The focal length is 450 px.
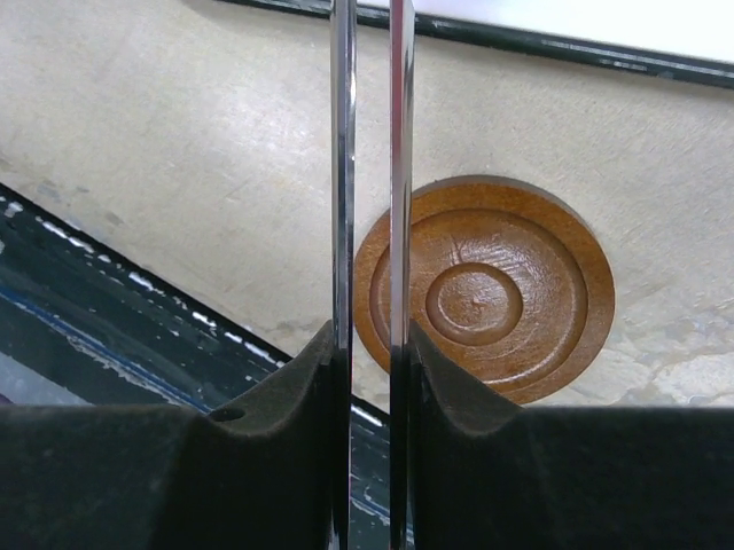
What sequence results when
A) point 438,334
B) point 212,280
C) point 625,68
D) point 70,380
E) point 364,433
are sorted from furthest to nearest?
point 70,380 > point 364,433 > point 212,280 > point 438,334 > point 625,68

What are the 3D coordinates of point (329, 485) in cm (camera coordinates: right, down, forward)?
(-1.0, 4.4, 9.7)

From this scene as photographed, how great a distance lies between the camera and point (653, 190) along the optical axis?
16.6cm

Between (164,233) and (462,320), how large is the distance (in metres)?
0.150

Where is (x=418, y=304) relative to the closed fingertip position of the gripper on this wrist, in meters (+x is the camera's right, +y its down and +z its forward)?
(0.020, -0.006, 0.049)

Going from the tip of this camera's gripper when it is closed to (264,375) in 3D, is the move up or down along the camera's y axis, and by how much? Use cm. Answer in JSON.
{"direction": "down", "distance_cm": 3.6}

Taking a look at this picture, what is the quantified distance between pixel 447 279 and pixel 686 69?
0.106 m

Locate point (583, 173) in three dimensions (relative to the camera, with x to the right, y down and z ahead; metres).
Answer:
(0.079, -0.041, 0.169)

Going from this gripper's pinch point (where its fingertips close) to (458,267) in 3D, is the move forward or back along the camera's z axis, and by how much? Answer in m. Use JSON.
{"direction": "forward", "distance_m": 0.039}

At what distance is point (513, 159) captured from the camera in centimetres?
17.2

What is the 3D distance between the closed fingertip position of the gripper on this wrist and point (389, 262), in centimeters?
4.8

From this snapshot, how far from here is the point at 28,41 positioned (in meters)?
0.191

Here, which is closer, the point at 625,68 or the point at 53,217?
the point at 625,68

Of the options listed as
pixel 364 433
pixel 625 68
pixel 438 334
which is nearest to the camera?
pixel 625 68

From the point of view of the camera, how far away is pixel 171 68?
183 millimetres

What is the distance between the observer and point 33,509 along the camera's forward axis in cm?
3.0

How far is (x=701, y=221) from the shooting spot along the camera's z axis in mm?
167

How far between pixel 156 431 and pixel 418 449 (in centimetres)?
5.8

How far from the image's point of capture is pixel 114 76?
190 millimetres

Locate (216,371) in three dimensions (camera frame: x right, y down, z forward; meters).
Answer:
(-0.089, 0.051, 0.253)

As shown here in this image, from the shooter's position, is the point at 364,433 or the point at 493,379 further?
the point at 364,433

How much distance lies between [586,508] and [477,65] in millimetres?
160

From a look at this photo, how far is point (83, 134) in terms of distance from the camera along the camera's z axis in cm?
20.6

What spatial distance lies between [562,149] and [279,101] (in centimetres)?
11.1

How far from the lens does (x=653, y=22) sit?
13.6cm

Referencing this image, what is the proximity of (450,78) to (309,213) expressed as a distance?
0.081 m

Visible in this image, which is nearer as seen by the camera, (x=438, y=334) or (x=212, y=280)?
(x=438, y=334)
